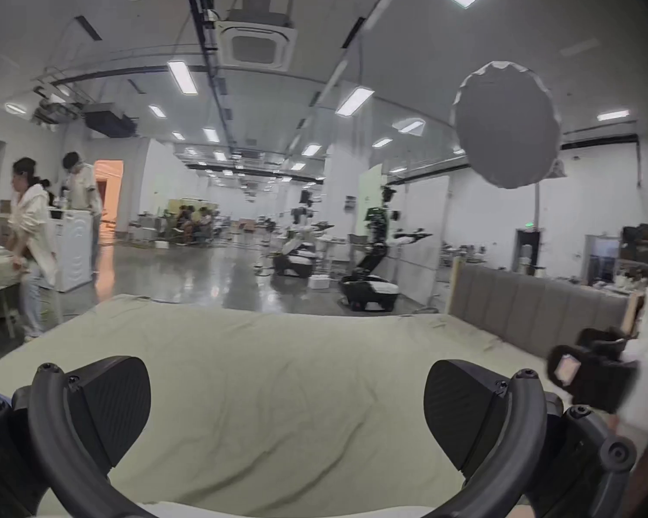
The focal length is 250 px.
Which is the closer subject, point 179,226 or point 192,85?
point 192,85

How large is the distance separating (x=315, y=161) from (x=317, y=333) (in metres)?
8.290

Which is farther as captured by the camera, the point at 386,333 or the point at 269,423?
the point at 386,333

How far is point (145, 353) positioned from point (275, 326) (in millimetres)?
564

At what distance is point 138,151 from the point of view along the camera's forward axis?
528.3 centimetres

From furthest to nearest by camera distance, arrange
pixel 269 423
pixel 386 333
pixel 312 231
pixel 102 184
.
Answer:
1. pixel 102 184
2. pixel 312 231
3. pixel 386 333
4. pixel 269 423

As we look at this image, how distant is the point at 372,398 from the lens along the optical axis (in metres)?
0.616

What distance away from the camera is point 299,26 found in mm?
3696

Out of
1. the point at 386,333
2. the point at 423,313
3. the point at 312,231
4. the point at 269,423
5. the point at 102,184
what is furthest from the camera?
the point at 102,184

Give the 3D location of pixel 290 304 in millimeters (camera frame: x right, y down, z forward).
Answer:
(-384, 547, 2868)

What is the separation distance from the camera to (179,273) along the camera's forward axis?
3.343 metres

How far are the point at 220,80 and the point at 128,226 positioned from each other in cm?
528.7

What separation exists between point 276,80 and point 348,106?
326.9cm

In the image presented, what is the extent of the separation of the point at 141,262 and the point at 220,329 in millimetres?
3848

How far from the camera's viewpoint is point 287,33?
2146mm

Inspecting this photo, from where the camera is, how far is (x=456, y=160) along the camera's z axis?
8.189m

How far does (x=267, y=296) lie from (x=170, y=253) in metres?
3.279

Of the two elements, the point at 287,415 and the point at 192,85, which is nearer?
the point at 287,415

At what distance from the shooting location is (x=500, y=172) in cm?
135.3

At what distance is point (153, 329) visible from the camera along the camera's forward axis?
2.462 ft

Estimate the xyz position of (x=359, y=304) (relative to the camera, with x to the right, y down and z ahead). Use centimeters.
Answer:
(43.1, 54.7, 290.2)

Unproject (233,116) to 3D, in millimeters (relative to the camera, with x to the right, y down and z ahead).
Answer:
(-3256, -5357, 7722)

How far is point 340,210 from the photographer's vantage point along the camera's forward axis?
6.603m
